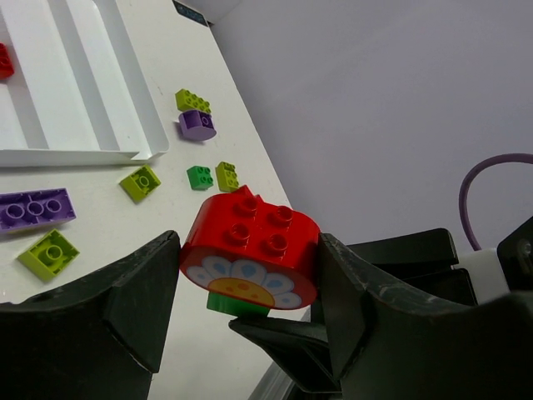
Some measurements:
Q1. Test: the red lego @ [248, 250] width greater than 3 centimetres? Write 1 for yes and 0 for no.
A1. 1

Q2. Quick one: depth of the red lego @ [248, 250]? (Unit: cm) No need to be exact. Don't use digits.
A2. Thirteen centimetres.

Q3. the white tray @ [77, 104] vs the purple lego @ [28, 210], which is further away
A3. The white tray.

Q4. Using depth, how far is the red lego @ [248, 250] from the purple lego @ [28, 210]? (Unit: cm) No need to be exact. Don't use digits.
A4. Twenty-five centimetres.

